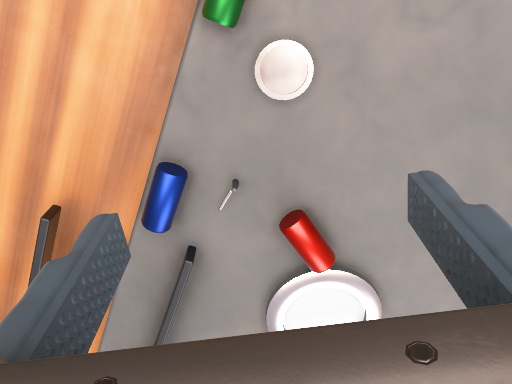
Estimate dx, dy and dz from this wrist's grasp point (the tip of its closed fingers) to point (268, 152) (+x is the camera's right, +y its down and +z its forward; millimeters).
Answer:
(7, -41, 191)

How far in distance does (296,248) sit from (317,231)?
23mm

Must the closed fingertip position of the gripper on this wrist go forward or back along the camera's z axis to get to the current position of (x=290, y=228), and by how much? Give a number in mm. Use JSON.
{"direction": "forward", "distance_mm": 192}

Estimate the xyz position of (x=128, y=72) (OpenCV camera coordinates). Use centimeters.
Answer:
(-10.0, -9.4, 34.2)

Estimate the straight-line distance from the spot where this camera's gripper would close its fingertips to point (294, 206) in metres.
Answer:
0.214

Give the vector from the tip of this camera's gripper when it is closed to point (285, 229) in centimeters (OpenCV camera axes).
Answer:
(2.1, 2.2, 19.5)

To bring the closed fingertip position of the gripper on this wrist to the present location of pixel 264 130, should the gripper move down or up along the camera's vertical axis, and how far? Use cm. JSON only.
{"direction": "up", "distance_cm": 5.8}

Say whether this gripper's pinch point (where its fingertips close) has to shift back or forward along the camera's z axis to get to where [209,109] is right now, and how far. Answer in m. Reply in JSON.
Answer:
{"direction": "forward", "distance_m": 0.176}

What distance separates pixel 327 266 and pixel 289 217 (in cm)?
5.3

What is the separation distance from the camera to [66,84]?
1.134ft

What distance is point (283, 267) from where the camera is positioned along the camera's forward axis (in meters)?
0.401

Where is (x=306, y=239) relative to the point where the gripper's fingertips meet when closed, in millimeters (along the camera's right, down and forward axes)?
(39, 30, 196)

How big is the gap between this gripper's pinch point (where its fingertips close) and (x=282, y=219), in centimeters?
21.2

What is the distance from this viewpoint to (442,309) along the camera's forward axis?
1.390 ft

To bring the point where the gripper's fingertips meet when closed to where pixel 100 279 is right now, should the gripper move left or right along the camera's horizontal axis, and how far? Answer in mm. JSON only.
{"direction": "left", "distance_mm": 53}

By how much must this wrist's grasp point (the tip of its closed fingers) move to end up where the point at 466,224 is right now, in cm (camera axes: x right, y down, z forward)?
(5.5, 0.0, -4.4)

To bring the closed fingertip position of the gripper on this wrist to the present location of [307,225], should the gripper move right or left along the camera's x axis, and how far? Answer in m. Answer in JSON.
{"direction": "right", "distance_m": 0.040}

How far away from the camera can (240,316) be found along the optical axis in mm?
424

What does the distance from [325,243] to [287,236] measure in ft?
0.114

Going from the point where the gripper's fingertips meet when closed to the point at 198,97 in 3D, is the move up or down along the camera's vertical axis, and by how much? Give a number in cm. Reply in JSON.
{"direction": "up", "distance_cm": 8.2}
